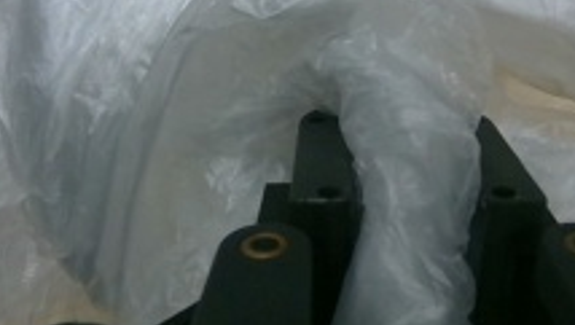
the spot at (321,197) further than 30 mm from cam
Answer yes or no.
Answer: Yes.
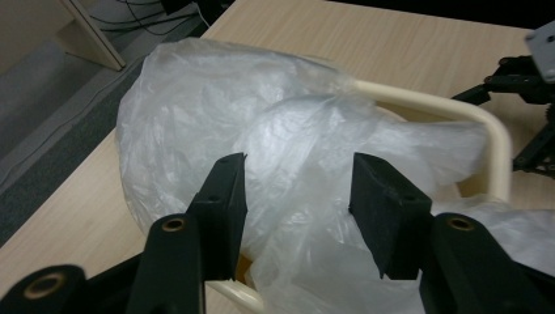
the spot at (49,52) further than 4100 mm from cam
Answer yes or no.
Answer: No.
